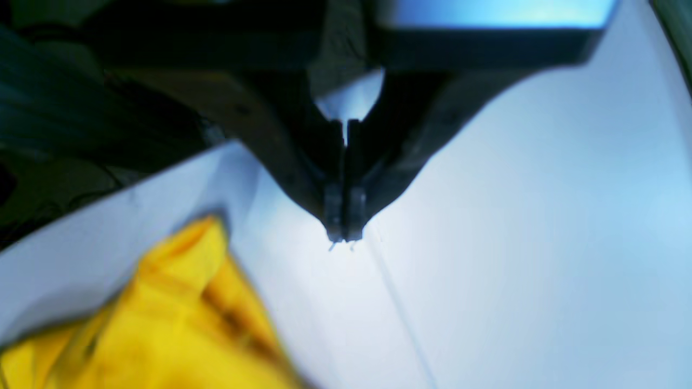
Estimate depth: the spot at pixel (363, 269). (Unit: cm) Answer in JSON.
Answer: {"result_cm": 21.8}
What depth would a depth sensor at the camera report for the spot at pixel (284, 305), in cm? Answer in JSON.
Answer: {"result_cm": 21.4}
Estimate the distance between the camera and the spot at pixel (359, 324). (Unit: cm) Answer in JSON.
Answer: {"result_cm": 21.7}
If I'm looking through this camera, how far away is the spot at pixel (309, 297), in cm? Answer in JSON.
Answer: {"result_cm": 21.5}
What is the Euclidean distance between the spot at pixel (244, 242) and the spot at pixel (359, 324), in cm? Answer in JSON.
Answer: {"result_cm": 10.4}
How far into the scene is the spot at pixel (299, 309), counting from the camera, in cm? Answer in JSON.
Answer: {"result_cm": 21.4}
